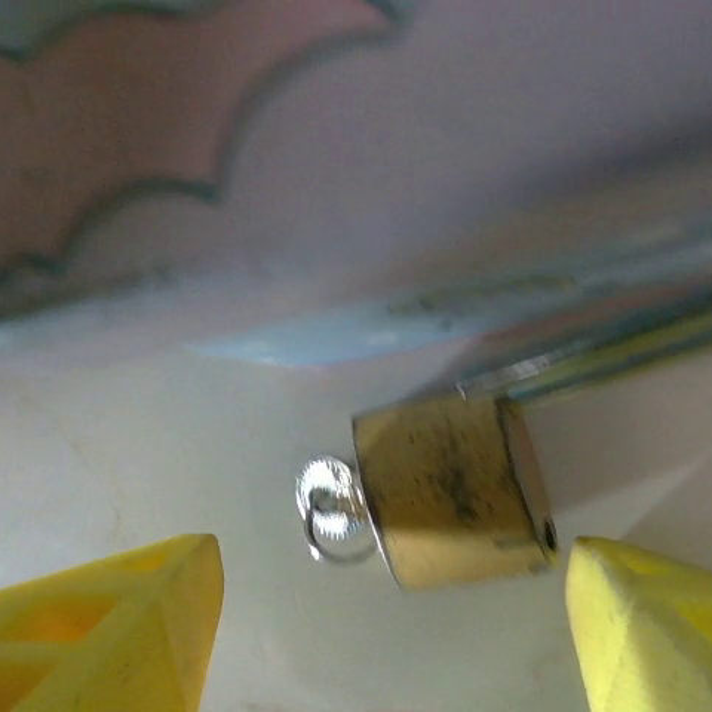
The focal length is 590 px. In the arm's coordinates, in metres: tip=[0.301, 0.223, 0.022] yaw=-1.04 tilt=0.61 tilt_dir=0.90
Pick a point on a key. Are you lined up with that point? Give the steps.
Key: at (331, 509)
Where the gripper would land, going straight down: (395, 564)
Gap right in the image ~ -0.015 m
Gap up in the image ~ 0.006 m
Image right, in the arm's axes = (cos(yaw), sin(yaw)) = (cos(-1.04), sin(-1.04)) = (0.506, -0.862)
Image up, in the arm's axes = (-sin(yaw), cos(yaw)) = (0.862, 0.506)
Move = gap right * image right + gap up * image up = -0.015 * (0.506, -0.862) + 0.006 * (0.862, 0.506) = (-0.002, 0.016) m
Target = tip + move = (0.301, 0.223) + (-0.002, 0.016) = (0.299, 0.239) m
Length of the move = sqrt((-0.002)**2 + 0.016**2) = 0.016 m
Lined up (within 0.02 m)? 0.016 < 0.02, so yes
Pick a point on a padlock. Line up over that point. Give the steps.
Padlock: at (450, 490)
Where the gripper would land, going straight down: (395, 564)
Gap right in the image ~ 0.009 m
Gap up in the image ~ 0.012 m
Image right, in the arm's axes = (cos(yaw), sin(yaw)) = (cos(-1.04), sin(-1.04)) = (0.506, -0.862)
Image up, in the arm's axes = (-sin(yaw), cos(yaw)) = (0.862, 0.506)
Move = gap right * image right + gap up * image up = 0.009 * (0.506, -0.862) + 0.012 * (0.862, 0.506) = (0.015, -0.002) m
Target = tip + move = (0.301, 0.223) + (0.015, -0.002) = (0.316, 0.221) m
Length of the move = sqrt(0.015**2 + (-0.002)**2) = 0.015 m
Lined up to begin with (within 0.02 m)? 0.015 < 0.02, so yes
